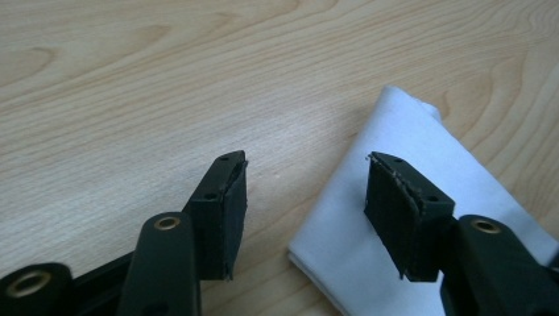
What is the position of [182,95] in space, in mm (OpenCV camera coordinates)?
(-44, -29, 130)

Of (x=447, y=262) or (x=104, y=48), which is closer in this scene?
(x=447, y=262)

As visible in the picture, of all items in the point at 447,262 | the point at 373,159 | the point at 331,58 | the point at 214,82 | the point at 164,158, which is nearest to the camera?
the point at 447,262

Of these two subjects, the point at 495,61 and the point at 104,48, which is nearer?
the point at 104,48

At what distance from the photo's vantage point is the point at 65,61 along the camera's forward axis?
0.12m

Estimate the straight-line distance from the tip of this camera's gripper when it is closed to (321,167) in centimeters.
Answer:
2.0

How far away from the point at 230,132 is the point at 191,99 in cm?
2.4

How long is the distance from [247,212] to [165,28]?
103mm

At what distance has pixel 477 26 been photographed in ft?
0.72

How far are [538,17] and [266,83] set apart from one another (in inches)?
10.53

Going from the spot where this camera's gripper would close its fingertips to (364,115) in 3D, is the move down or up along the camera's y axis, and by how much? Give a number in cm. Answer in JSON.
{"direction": "up", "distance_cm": 3.0}

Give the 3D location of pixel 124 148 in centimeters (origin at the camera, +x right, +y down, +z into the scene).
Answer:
(-6.2, -0.4, 11.3)

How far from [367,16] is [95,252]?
7.79 inches

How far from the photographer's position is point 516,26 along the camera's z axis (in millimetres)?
233

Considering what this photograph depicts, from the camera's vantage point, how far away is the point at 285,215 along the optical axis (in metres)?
0.12

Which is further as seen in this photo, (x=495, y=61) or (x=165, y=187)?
(x=495, y=61)

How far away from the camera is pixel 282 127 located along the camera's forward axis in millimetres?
136

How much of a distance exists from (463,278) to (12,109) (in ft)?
0.51

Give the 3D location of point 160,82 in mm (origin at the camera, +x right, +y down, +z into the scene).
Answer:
(-54, -35, 130)

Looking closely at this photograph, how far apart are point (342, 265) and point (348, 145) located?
0.07 metres

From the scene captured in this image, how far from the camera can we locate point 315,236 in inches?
3.61

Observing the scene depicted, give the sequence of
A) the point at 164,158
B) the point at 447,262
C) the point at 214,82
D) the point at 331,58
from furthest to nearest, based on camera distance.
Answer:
the point at 331,58
the point at 214,82
the point at 164,158
the point at 447,262

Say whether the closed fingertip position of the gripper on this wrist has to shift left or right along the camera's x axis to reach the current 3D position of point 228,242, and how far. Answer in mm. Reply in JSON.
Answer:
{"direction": "left", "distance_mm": 23}

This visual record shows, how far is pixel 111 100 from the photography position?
0.12 m

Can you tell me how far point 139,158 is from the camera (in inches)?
4.44

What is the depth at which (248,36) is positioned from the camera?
155mm

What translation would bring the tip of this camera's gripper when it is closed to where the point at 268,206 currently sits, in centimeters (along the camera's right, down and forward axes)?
(-1.4, 1.2, 0.4)
